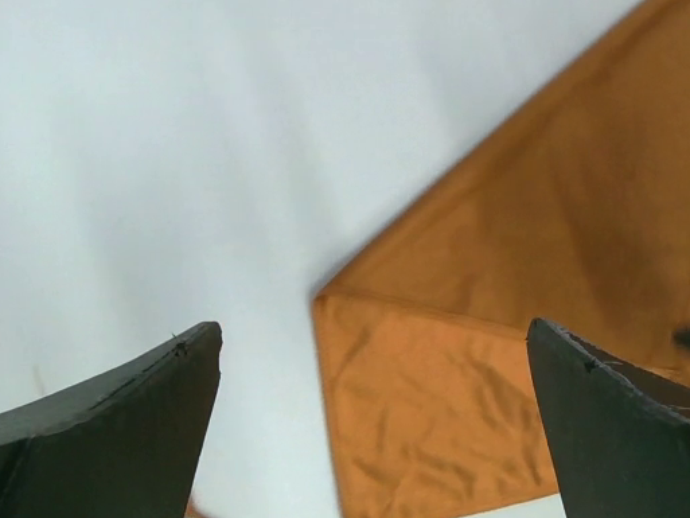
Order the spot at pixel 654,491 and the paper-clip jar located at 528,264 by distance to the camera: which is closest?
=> Not visible
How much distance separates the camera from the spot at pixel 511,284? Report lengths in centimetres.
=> 39.3
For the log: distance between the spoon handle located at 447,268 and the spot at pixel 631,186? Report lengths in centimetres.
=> Not in view
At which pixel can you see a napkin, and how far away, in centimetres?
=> 550,280, 39.7cm
